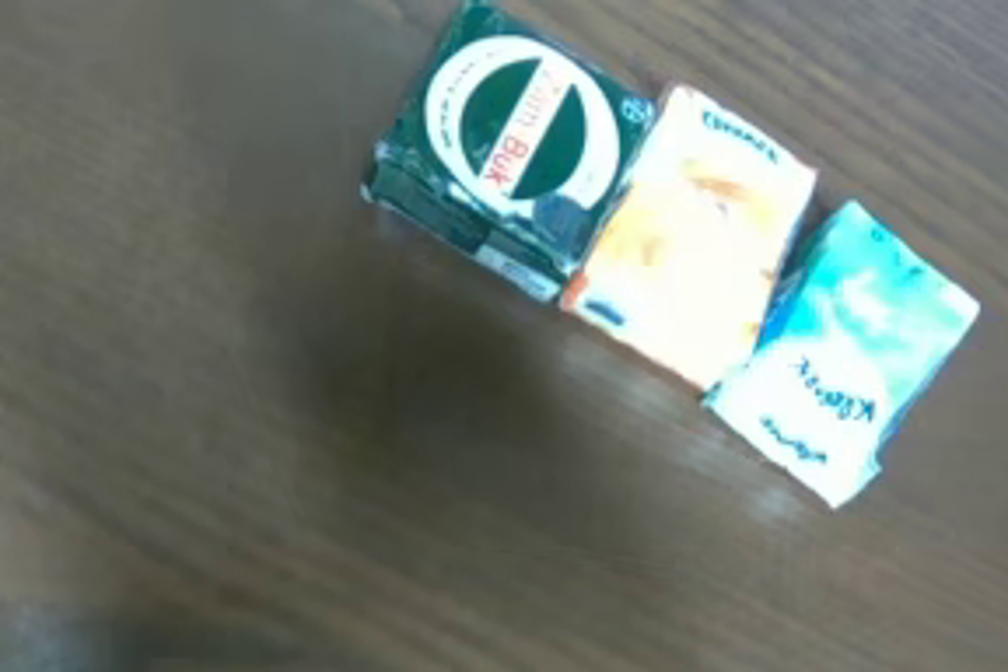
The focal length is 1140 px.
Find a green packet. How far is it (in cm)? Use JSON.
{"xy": [509, 148], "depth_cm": 30.6}
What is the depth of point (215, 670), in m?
0.275
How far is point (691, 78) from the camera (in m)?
0.362
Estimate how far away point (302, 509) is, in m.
0.291
